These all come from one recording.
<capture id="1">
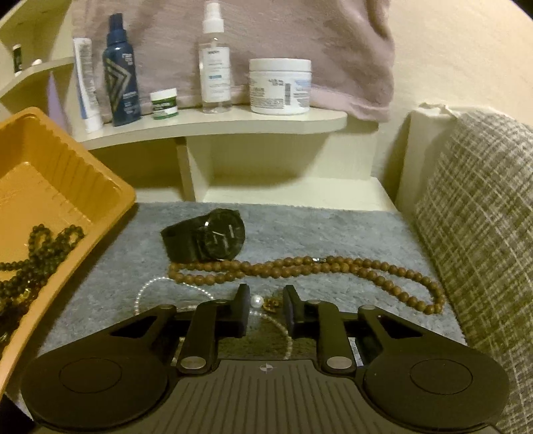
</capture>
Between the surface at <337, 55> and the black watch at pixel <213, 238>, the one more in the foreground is the black watch at pixel <213, 238>.
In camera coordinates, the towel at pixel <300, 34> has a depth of 8.3 inches.
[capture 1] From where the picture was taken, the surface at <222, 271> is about 7.5 inches away.
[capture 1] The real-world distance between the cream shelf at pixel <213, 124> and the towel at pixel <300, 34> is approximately 5.8 inches.
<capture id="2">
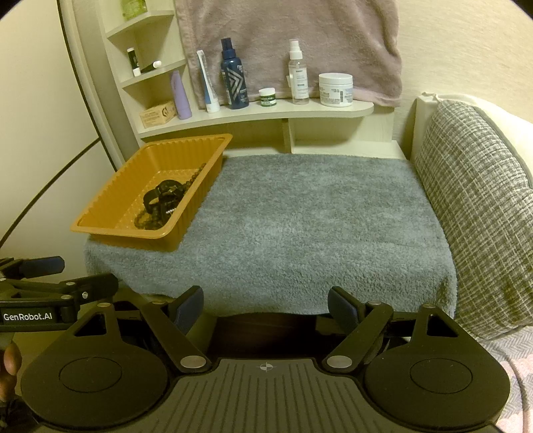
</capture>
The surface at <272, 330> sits 36.1 inches from the camera.
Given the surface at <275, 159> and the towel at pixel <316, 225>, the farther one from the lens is the surface at <275, 159>.
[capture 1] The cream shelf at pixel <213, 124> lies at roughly 8.4 inches from the camera.
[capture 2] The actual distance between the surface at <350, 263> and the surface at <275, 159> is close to 10.5 inches.
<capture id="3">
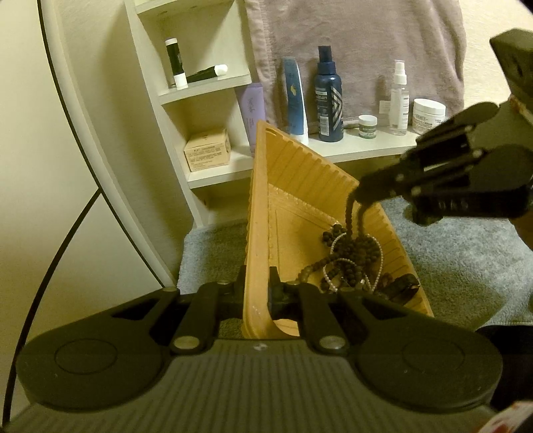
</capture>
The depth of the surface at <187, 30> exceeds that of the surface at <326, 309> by 8.2 inches.
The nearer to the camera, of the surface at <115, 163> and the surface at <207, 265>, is the surface at <207, 265>.
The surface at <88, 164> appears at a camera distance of 13.6 inches.
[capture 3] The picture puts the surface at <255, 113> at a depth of 12.7 inches.
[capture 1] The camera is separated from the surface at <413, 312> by 6.0 inches.
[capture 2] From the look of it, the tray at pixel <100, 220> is 14.4 inches from the camera.
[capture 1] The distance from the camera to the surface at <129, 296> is 6.7 inches.
